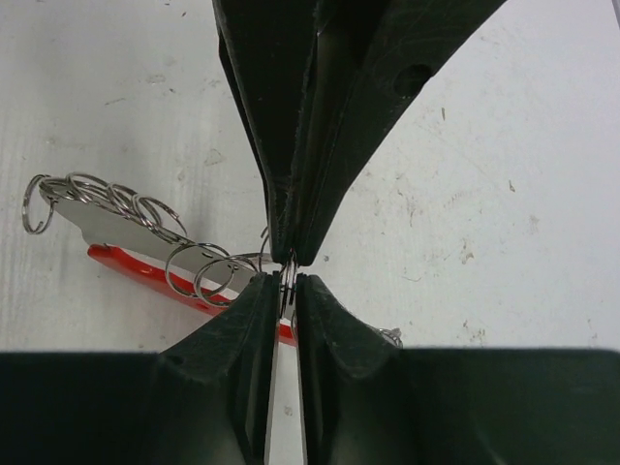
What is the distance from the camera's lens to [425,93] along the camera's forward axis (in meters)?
0.36

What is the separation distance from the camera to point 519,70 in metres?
0.44

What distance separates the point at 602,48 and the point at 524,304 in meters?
0.40

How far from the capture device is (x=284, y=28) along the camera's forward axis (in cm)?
7.7

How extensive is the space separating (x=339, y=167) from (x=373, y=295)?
0.19 metres

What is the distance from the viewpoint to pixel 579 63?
507 mm

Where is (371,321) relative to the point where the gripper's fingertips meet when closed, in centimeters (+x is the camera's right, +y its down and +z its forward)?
(4.8, 4.0, 12.8)

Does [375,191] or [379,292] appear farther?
[375,191]

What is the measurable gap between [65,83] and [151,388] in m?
0.25

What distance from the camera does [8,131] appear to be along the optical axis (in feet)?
0.68

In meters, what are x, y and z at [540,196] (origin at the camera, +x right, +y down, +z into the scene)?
(0.216, -0.034, 0.400)

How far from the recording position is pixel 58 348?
19.3 centimetres

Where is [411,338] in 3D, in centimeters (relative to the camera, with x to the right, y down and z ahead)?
(6.9, 7.2, 28.9)

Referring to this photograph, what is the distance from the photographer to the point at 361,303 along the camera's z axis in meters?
0.28

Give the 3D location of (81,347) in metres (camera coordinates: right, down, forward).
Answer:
(-0.110, 0.055, 0.197)

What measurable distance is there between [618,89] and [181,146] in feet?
1.85

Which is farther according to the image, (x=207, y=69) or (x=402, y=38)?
(x=207, y=69)

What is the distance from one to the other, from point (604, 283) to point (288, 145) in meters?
0.43

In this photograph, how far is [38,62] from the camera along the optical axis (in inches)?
8.74

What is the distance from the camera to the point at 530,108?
1.418 feet

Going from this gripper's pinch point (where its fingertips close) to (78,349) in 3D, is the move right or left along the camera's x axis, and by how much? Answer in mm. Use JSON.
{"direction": "left", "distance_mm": 102}

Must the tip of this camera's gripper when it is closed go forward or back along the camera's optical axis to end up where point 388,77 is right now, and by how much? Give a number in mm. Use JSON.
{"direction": "back", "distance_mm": 60}

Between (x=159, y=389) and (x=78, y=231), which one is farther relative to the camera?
(x=78, y=231)

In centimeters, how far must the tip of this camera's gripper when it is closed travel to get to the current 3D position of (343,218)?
14.6

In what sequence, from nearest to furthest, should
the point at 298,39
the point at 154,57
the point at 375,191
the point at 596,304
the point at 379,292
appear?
the point at 298,39
the point at 154,57
the point at 379,292
the point at 375,191
the point at 596,304

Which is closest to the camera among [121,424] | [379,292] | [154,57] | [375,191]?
[121,424]

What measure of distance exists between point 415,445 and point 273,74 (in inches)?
2.91
